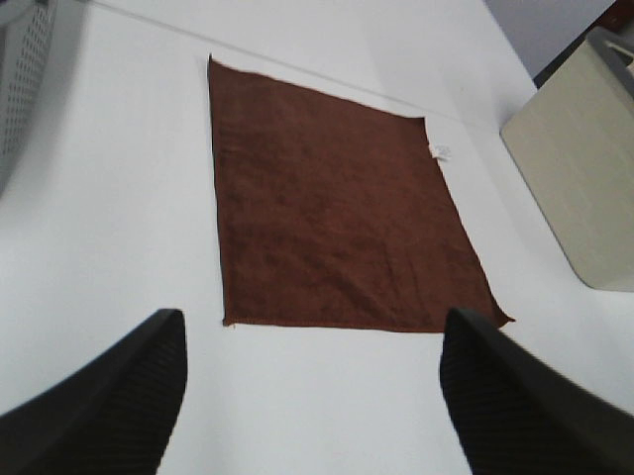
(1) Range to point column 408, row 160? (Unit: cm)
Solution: Somewhere near 66 centimeters.
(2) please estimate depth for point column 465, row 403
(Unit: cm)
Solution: Roughly 11 centimeters.
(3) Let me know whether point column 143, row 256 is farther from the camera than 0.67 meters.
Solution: Nope.
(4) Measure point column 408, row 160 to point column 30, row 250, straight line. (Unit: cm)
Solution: ~46 centimeters
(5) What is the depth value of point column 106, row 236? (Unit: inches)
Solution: Around 15 inches.
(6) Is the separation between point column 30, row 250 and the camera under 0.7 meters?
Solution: Yep.
